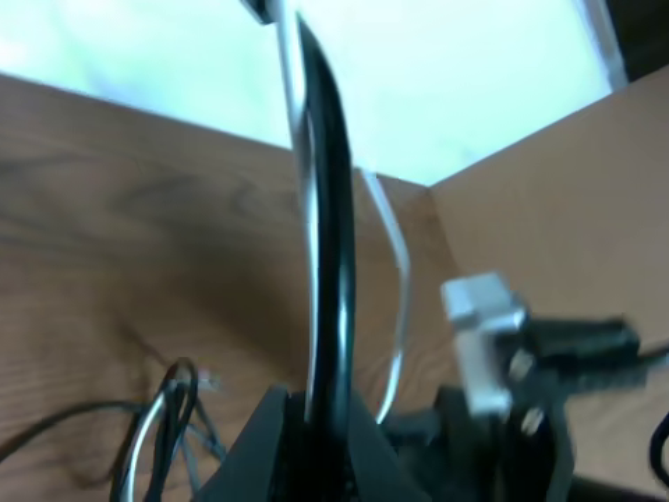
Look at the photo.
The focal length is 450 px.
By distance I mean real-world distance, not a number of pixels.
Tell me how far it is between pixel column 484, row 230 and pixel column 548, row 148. About 185mm, straight-line.
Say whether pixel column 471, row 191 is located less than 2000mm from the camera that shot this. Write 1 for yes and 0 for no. 1
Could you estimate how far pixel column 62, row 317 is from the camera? It's about 312mm away.
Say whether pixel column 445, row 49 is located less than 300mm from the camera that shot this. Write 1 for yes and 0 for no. 0
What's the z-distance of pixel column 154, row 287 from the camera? About 378mm from the camera.
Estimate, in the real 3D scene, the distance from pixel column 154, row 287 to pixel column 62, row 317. It's about 79mm.
